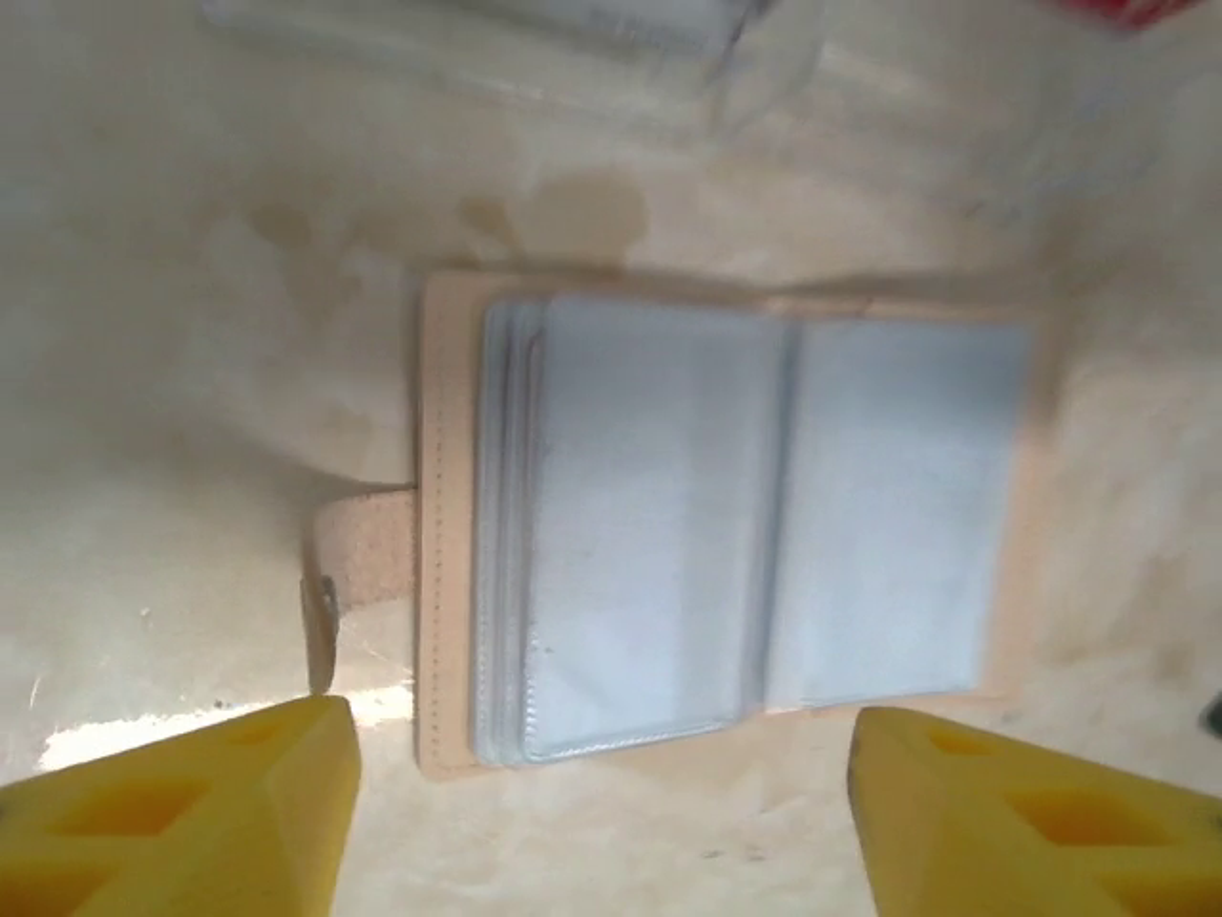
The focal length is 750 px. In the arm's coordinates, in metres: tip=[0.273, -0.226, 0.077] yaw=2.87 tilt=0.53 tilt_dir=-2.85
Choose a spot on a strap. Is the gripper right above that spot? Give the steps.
Strap: pixel (354, 574)
Spot straight below the gripper: (465, 587)
Offset right in the image ≈ -0.021 m
Offset up in the image ≈ 0.004 m
Image right, in the arm's axes = (cos(yaw), sin(yaw)) = (cos(2.87), sin(2.87)) = (-0.963, 0.268)
Image up, in the arm's axes = (-sin(yaw), cos(yaw)) = (-0.268, -0.963)
Move = offset right · image right + offset up · image up = -0.021 · (-0.963, 0.268) + 0.004 · (-0.268, -0.963) = (0.019, -0.009) m
Goal = tip + move = (0.273, -0.226) + (0.019, -0.009) = (0.292, -0.235) m
Distance to move = √(0.019² + (-0.009)²) = 0.021 m
Lined up (within 0.02 m)? 0.021 ≥ 0.02, so no
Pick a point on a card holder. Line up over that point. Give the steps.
Card holder: pixel (736, 516)
Spot straight below the gripper: (465, 587)
Offset right in the image ≈ 0.061 m
Offset up in the image ≈ 0.009 m
Image right, in the arm's axes = (cos(yaw), sin(yaw)) = (cos(2.87), sin(2.87)) = (-0.963, 0.268)
Image up, in the arm's axes = (-sin(yaw), cos(yaw)) = (-0.268, -0.963)
Move = offset right · image right + offset up · image up = 0.061 · (-0.963, 0.268) + 0.009 · (-0.268, -0.963) = (-0.061, 0.008) m
Goal = tip + move = (0.273, -0.226) + (-0.061, 0.008) = (0.212, -0.218) m
Distance to move = √((-0.061)² + 0.008²) = 0.062 m
Lined up before the move (within 0.02 m)? 0.062 ≥ 0.02, so no
